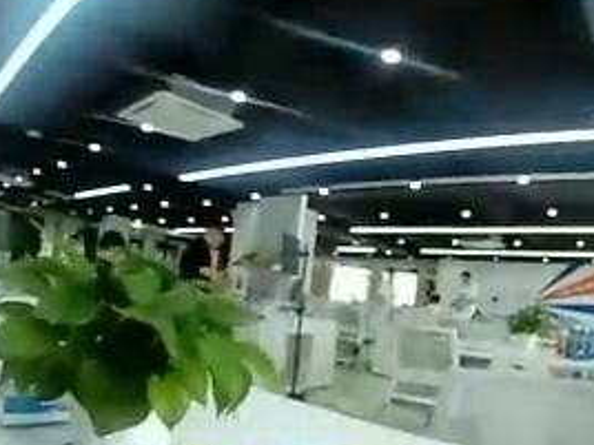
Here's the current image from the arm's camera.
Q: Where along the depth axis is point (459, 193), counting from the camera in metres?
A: It's roughly 4.93 m from the lens.
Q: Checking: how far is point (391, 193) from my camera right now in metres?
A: It's about 5.12 m away.
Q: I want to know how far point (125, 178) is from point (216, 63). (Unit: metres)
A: Approximately 2.13 m.
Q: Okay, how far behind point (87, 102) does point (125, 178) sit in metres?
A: Around 0.87 m, I think.
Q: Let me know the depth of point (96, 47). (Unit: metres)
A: Depth: 3.31 m.
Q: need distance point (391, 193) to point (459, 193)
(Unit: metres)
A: I get 0.76 m.
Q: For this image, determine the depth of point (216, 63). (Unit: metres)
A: 3.44 m or so.
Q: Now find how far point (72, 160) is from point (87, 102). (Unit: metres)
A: About 1.07 m.
